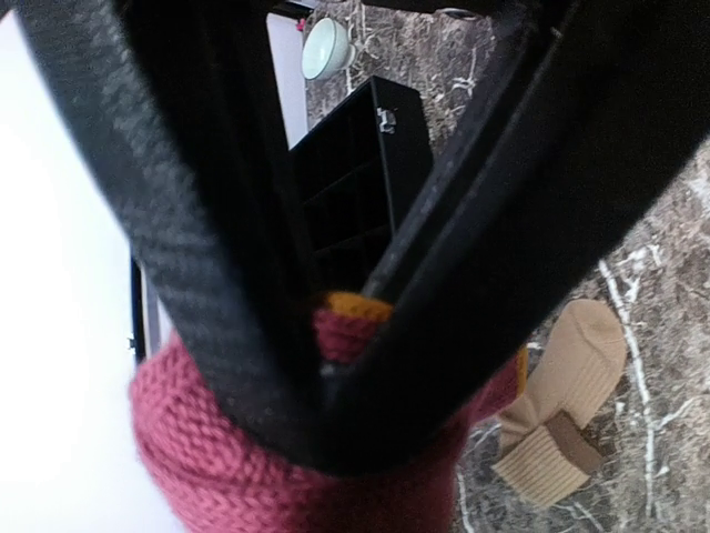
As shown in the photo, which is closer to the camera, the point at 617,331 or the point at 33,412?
the point at 617,331

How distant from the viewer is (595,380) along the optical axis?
0.26 m

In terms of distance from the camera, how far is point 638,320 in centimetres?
23.8

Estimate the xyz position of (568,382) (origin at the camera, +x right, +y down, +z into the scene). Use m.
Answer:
(0.196, 0.100, 0.285)

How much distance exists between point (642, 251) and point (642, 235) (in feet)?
0.04

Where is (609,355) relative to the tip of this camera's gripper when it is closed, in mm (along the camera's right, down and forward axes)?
(212, 17, 160)

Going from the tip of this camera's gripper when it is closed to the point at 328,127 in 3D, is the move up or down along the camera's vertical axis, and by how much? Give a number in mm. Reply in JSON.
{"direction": "up", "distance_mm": 244}

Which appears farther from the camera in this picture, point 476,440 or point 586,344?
point 476,440

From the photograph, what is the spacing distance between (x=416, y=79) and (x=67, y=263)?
0.56 meters

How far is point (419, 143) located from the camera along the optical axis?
0.42 m

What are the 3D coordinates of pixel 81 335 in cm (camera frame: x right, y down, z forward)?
(-38.6, 9.9, 45.8)

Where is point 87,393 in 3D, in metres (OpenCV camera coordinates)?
(-0.380, 0.184, 0.450)

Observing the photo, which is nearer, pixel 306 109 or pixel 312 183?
pixel 312 183

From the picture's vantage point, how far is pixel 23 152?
427 mm

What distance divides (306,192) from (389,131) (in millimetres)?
219

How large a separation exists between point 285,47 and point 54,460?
35.43 inches

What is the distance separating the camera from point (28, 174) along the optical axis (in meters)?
0.43

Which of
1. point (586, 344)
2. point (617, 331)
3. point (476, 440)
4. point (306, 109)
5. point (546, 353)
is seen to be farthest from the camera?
point (306, 109)

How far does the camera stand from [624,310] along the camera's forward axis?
0.817ft

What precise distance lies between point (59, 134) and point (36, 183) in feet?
0.29

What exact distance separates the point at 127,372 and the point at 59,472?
204 millimetres

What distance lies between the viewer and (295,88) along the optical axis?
2.397ft

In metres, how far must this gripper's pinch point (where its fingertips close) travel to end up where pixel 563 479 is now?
0.30

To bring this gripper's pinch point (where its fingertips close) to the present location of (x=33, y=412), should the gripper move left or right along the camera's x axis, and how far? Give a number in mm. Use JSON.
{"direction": "left", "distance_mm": 459}

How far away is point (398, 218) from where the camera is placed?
0.38m

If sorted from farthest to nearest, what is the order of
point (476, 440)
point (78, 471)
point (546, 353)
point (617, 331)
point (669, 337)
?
1. point (78, 471)
2. point (476, 440)
3. point (546, 353)
4. point (617, 331)
5. point (669, 337)

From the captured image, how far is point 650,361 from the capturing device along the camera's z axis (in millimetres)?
226
